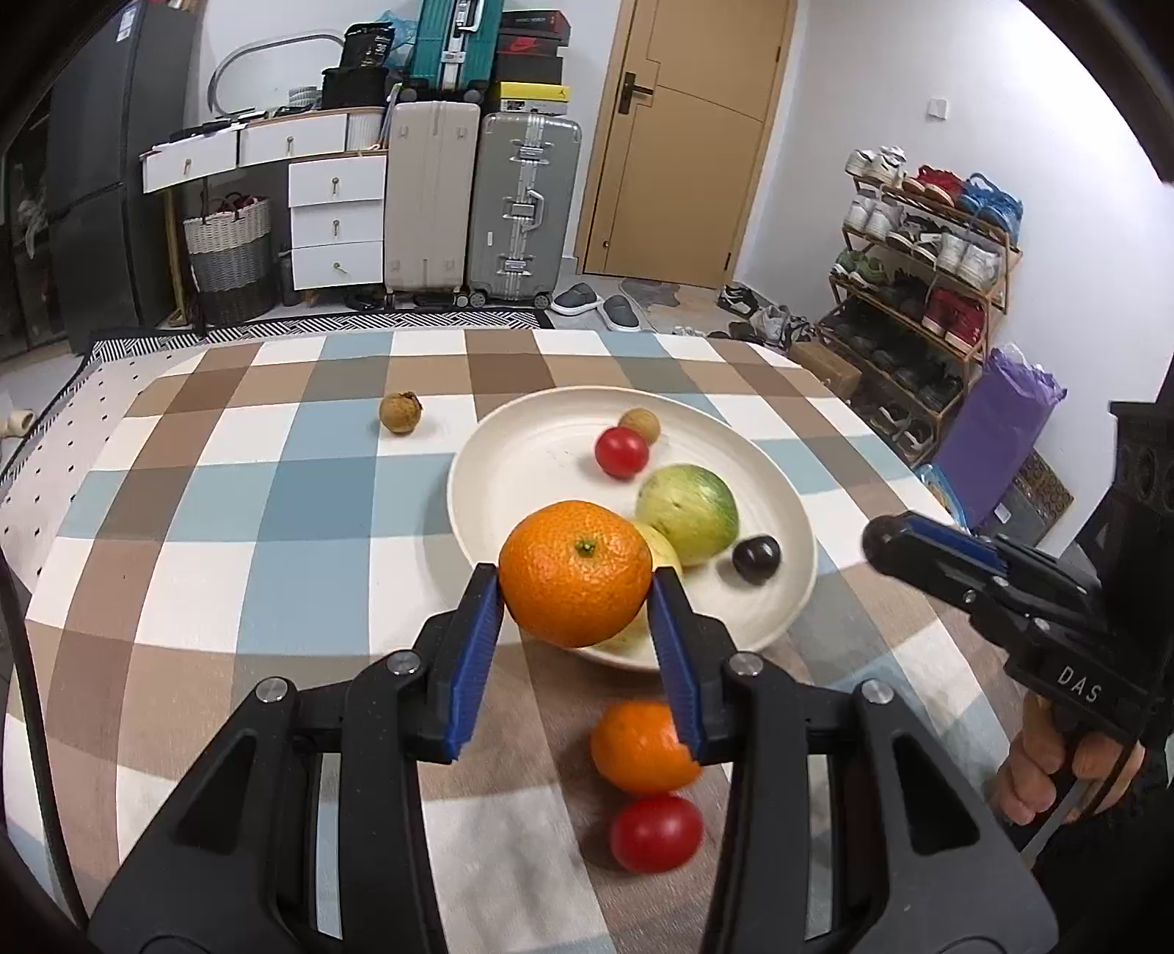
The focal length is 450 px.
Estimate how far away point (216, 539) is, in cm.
18.3
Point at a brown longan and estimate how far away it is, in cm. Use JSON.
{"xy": [400, 413], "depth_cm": 26.2}
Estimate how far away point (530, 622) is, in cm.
10.9
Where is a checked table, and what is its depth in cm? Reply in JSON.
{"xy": [220, 529], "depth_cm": 18.8}
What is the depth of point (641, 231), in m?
2.024
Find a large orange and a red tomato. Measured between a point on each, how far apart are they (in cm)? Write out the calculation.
Large orange: pixel (576, 571), depth: about 10.6 cm
Red tomato: pixel (654, 834), depth: about 10.2 cm
Offset in the image plane: about 9.2 cm
Depth offset = 10.6 - 10.2 = 0.4 cm
Straight-line distance = sqrt(offset in the image plane^2 + depth offset^2) = sqrt(9.2^2 + 0.4^2) = 9.2 cm
